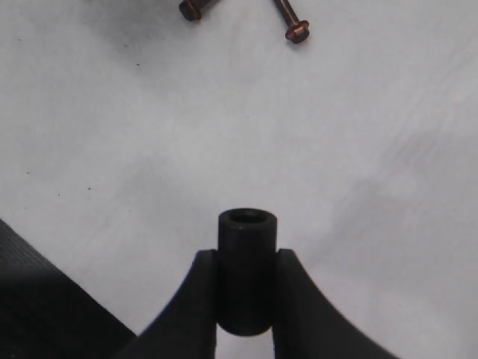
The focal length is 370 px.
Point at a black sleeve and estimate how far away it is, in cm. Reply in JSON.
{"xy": [247, 262], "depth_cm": 10.4}
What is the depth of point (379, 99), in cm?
29.9
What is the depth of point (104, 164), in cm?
29.2
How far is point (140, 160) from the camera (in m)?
0.29
